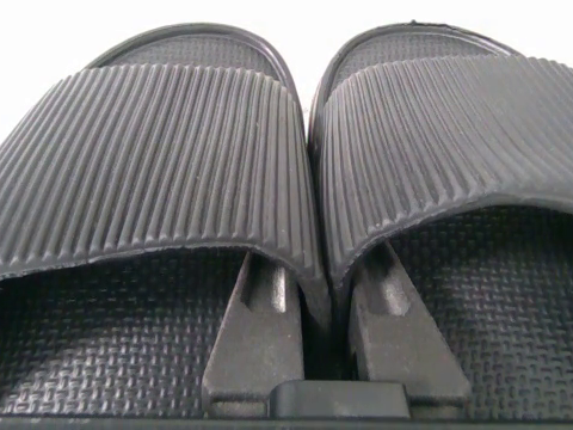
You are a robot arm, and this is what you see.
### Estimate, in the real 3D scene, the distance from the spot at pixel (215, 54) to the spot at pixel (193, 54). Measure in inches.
0.3 inches

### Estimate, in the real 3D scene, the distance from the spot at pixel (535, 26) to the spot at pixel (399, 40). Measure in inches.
11.9 inches

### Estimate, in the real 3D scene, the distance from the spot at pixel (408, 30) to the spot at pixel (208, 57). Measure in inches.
3.2 inches

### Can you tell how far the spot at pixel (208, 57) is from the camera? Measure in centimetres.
13.5 centimetres

